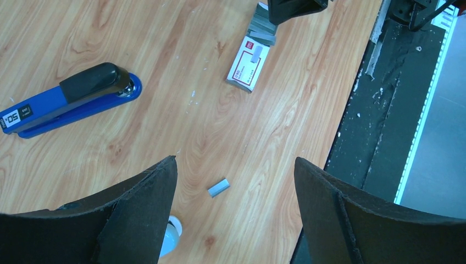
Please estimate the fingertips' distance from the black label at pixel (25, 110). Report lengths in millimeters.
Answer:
253
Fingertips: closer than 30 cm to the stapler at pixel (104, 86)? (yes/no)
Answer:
Yes.
